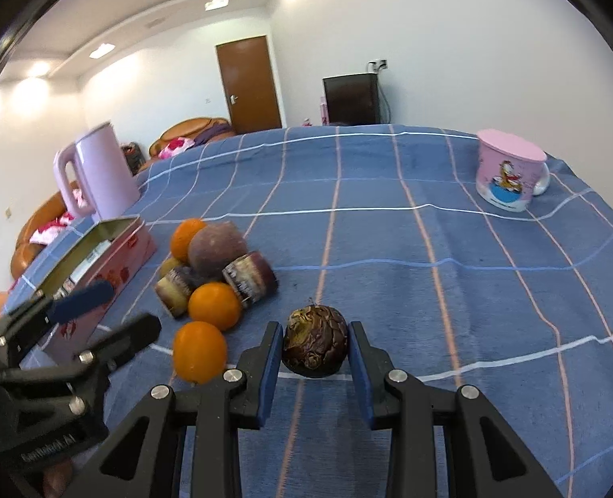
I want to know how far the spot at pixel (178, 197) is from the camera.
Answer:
39.8 centimetres
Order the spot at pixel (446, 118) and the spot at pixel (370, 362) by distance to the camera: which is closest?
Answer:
the spot at pixel (370, 362)
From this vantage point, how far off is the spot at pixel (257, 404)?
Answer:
6.5 centimetres
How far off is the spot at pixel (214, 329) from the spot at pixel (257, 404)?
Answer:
7.5 centimetres
